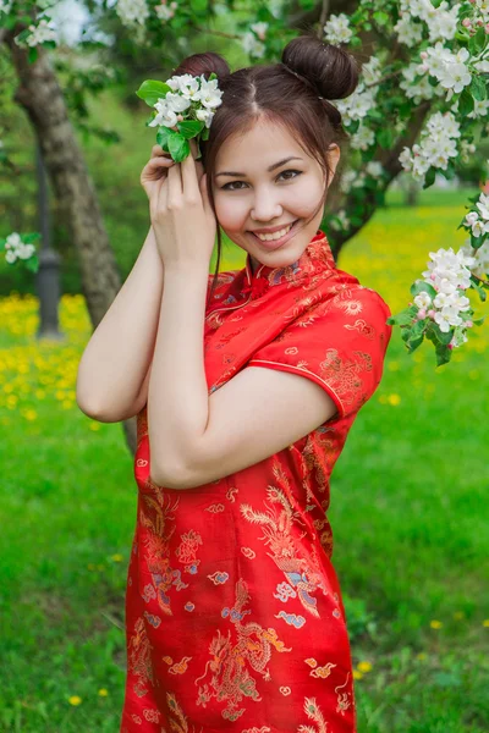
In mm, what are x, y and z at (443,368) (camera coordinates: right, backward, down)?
(1463, -6879, 14)

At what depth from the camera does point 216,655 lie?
1612 millimetres

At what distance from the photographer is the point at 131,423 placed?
3.28m

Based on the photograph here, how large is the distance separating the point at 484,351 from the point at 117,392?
6565 millimetres

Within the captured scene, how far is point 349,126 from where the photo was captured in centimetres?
226

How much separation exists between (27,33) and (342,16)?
35.0 inches

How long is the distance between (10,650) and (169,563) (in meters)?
1.97

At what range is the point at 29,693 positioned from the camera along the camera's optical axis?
3090mm

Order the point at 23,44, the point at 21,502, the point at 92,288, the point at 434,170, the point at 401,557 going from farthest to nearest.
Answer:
the point at 21,502 → the point at 401,557 → the point at 92,288 → the point at 23,44 → the point at 434,170

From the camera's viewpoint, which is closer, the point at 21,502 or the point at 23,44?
the point at 23,44

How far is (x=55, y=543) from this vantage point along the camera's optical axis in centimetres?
425

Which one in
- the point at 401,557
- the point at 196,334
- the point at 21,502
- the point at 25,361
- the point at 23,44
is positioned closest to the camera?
the point at 196,334

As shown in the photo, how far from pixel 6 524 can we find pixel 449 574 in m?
2.09

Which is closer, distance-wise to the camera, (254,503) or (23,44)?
(254,503)

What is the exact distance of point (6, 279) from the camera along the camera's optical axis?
1217 centimetres

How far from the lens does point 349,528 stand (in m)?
4.34

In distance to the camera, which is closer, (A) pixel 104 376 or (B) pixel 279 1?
(A) pixel 104 376

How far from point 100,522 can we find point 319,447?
9.73ft

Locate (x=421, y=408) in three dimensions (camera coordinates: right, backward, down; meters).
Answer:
(1.17, -6.20, 0.28)

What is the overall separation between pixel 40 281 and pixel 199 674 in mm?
7800

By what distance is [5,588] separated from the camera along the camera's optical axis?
3.78 m

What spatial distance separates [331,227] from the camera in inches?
113

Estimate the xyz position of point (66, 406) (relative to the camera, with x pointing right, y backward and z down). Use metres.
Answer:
(-1.26, -6.61, 0.28)
